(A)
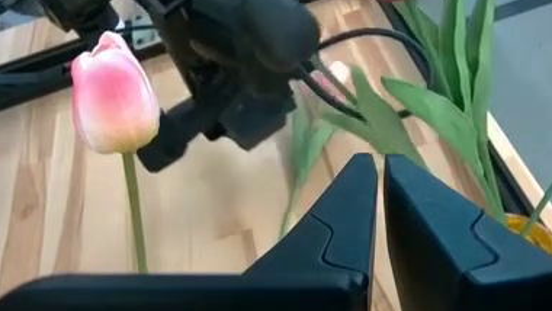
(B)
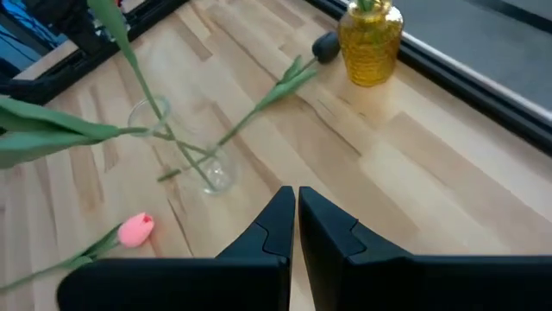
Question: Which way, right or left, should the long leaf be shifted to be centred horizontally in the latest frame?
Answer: right

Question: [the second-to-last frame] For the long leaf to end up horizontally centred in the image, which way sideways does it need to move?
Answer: left

